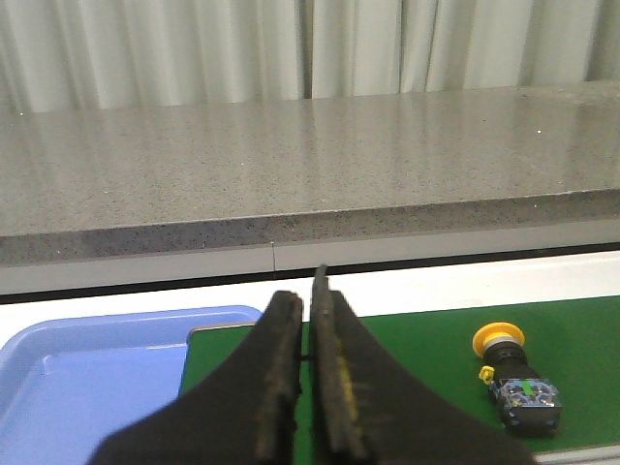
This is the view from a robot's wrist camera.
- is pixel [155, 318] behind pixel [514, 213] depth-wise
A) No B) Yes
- A
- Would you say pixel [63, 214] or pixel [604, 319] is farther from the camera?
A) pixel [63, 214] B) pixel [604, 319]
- A
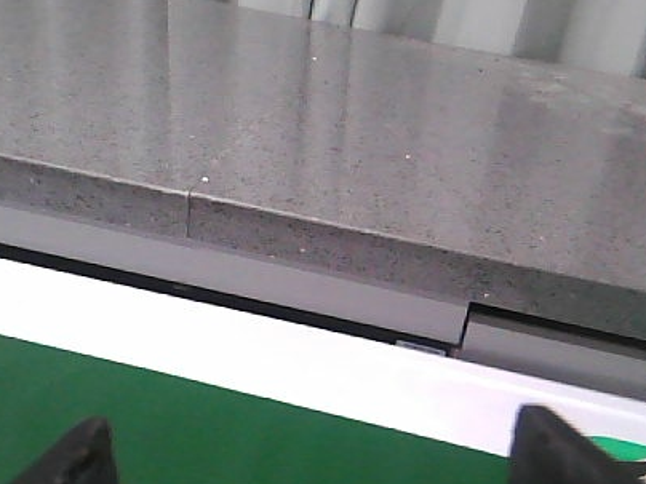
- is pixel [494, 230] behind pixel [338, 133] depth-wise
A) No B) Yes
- A
